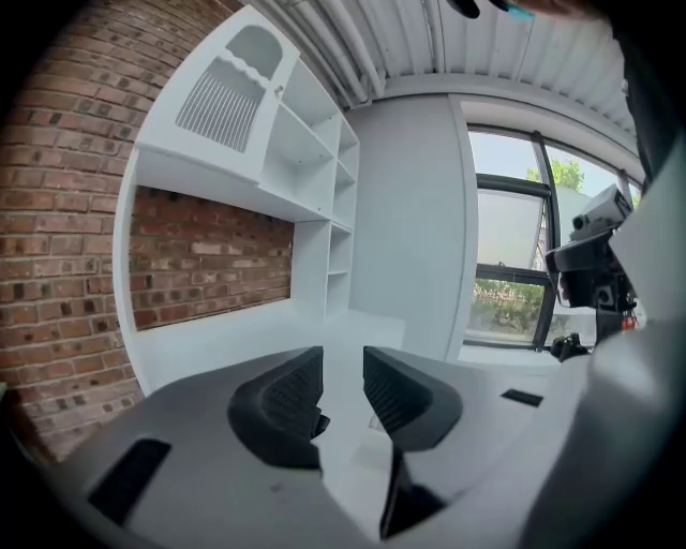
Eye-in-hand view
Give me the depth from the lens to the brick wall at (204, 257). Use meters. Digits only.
0.498

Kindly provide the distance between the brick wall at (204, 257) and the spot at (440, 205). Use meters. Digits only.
1.419

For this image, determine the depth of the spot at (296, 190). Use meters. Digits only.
0.784

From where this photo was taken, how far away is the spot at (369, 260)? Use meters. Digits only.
1.258

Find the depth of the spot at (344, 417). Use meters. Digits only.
0.269

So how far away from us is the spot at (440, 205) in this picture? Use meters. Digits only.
1.040

